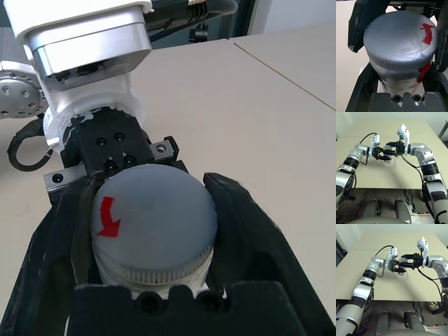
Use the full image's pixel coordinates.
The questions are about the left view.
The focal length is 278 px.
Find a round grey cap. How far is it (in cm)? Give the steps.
Location: (152, 210)
Edge pixels: (91, 227), (215, 233)
Apparent size = √((215 − 91)² + (233 − 227)²) = 124 px
True size ≈ 4.6 cm
Depth = focal length × true size ÷ apparent size = 278 × 4.6 ÷ 124 = 10.3 cm
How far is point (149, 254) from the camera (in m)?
0.094
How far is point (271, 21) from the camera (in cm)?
154.6
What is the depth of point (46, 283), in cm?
7.0
